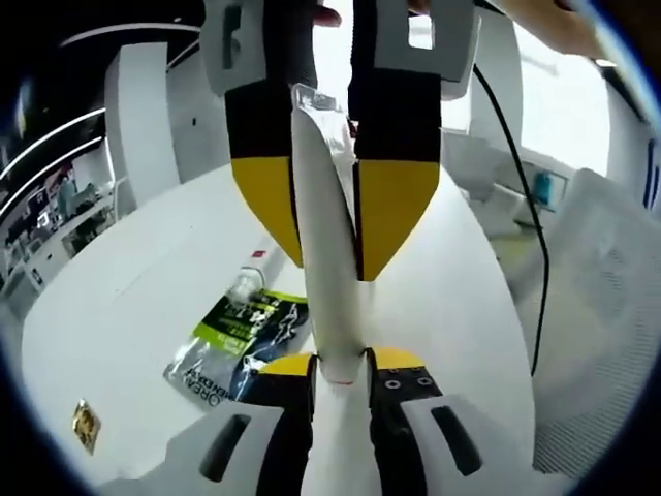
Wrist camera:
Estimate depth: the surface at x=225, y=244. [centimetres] 34.9 centimetres.
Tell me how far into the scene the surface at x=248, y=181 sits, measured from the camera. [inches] 2.5 inches.
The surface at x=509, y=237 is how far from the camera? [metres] 1.155 metres.
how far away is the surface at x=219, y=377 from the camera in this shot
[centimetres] 14.8 centimetres.
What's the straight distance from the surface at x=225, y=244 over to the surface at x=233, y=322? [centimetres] 18.9 centimetres.
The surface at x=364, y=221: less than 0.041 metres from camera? No.
